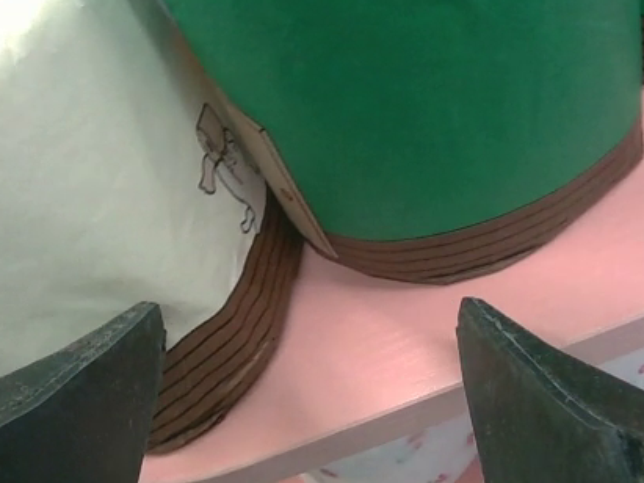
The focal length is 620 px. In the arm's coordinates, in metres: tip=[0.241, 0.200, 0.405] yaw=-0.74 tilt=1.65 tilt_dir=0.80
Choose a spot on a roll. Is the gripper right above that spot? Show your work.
Roll: at (41, 173)
Spot straight below the gripper: (355, 378)
Error right in the picture ≈ -0.028 m
Error up in the picture ≈ -0.002 m
Picture right, in the arm's axes = (cos(yaw), sin(yaw)) = (cos(-0.74), sin(-0.74)) = (0.738, -0.674)
Picture up, in the arm's axes = (-sin(yaw), cos(yaw)) = (0.674, 0.738)
Move = error right × picture right + error up × picture up = -0.028 × (0.738, -0.674) + (-0.002) × (0.674, 0.738) = (-0.022, 0.017) m
New position = tip + move = (0.241, 0.200) + (-0.022, 0.017) = (0.219, 0.217) m
Length of the move = √((-0.022)² + 0.017²) = 0.028 m
Lined up (within 0.02 m)? 0.028 ≥ 0.02, so no
